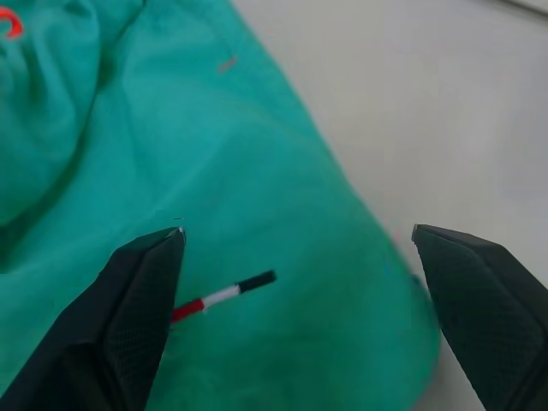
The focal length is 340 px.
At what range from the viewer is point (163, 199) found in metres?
0.112

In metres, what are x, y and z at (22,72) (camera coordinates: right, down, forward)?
(-0.115, -0.061, 0.152)

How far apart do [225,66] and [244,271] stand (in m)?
0.104

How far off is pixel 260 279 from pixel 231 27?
134 millimetres

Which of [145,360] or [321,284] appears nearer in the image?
[145,360]

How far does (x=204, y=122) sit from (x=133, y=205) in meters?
0.041

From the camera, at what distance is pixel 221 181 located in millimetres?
112

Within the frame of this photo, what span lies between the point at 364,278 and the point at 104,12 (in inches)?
7.33

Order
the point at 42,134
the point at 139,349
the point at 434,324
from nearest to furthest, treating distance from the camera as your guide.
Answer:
the point at 139,349, the point at 434,324, the point at 42,134

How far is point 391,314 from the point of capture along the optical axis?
3.80 inches

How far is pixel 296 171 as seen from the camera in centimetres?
11.7

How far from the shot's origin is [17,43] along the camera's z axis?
160mm

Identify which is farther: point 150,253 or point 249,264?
point 249,264

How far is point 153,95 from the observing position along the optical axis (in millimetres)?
146

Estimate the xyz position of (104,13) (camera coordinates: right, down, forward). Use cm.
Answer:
(-9.0, -10.2, 17.6)

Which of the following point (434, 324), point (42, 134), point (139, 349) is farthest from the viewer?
point (42, 134)

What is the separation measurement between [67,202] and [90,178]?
13 mm

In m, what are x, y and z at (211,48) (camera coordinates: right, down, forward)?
(-0.031, -0.077, 0.164)

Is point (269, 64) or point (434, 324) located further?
point (269, 64)

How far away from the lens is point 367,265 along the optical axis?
4.06 inches

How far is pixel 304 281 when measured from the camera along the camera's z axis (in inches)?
4.00

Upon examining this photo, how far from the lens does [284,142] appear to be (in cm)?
12.3

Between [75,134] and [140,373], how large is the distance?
0.117 metres
